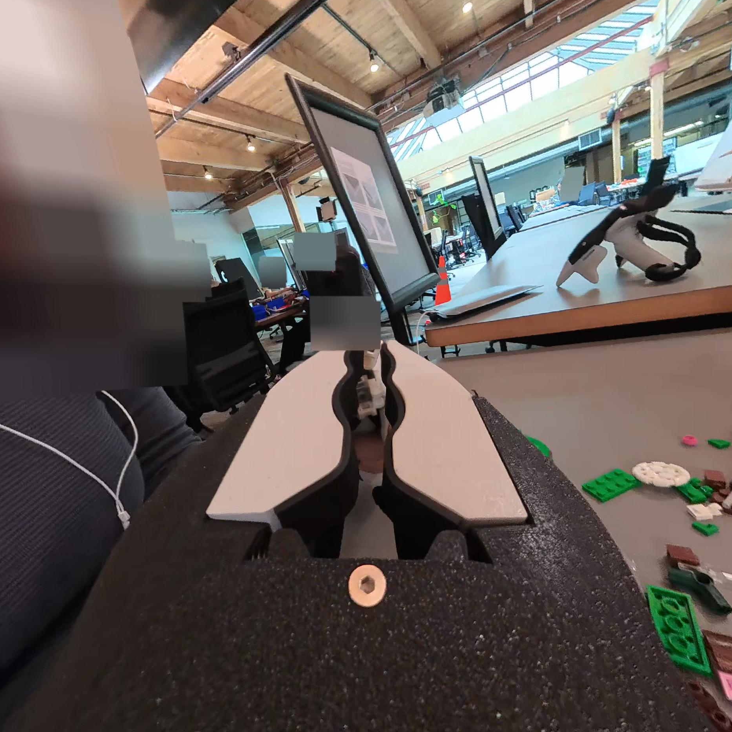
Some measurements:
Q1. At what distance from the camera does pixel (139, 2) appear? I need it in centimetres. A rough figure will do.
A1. I'd estimate 213 cm.

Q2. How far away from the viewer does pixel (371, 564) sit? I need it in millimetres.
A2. Approximately 52 mm.

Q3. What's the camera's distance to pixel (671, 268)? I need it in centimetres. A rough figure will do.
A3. Somewhere near 42 cm.

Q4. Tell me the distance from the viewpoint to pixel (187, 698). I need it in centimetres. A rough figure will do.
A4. That's 4 cm.

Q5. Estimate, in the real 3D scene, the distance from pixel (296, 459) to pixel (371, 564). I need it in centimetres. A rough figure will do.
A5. 3 cm or so.

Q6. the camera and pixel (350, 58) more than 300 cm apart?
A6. Yes

